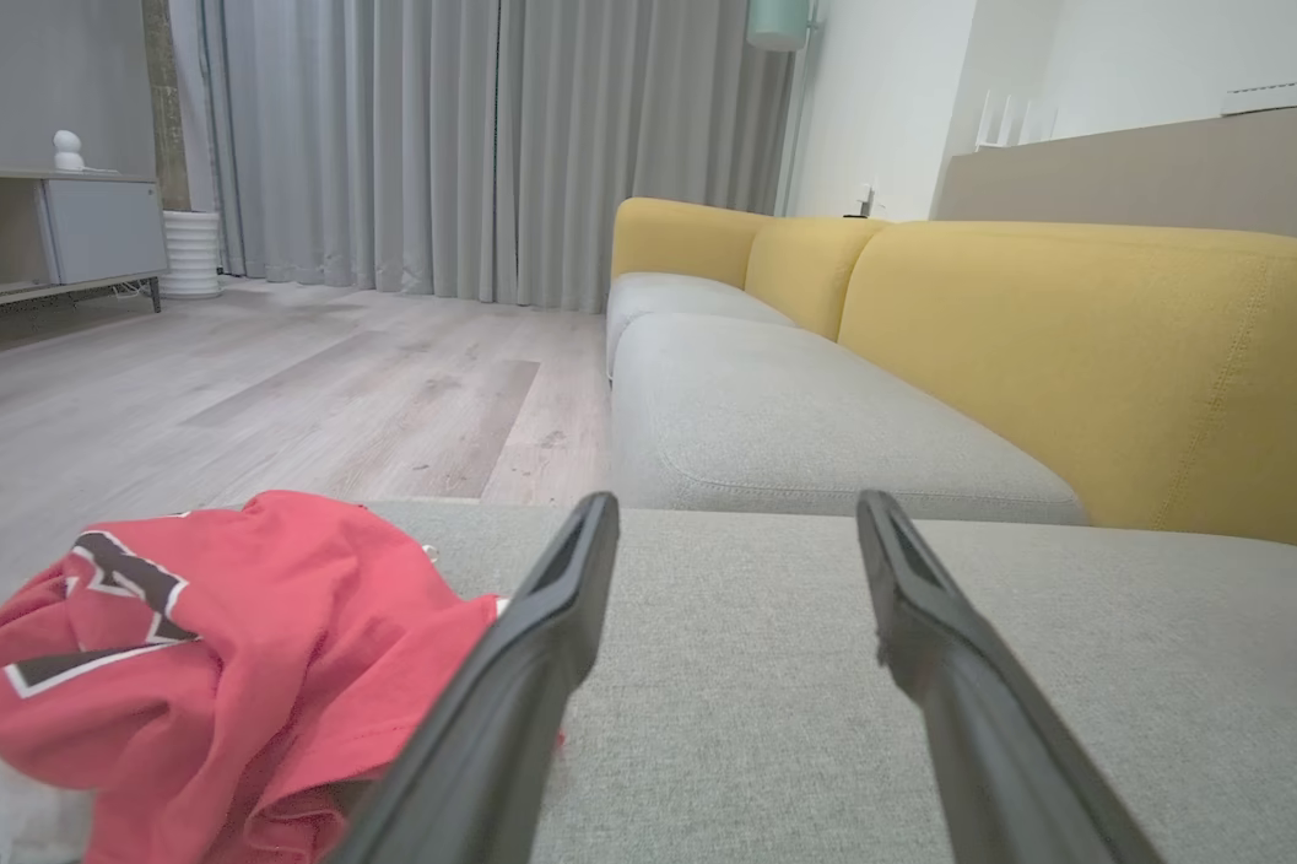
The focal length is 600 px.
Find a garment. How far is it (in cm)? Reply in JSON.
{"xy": [210, 669], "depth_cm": 17.5}
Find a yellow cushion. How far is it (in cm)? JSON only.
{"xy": [1174, 356], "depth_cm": 70.1}
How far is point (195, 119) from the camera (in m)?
2.728
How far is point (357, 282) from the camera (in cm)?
322.9
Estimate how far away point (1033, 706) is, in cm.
6.6
